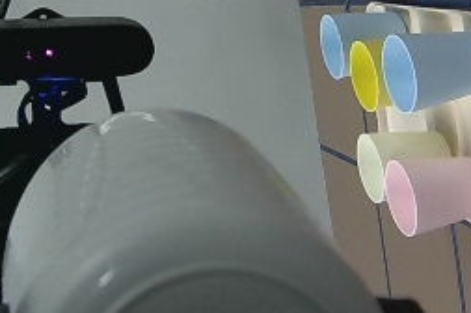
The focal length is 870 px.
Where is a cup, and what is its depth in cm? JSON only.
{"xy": [432, 194], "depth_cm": 83.5}
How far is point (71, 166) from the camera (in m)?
0.171
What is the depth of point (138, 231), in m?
0.124
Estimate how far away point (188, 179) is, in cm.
13.9
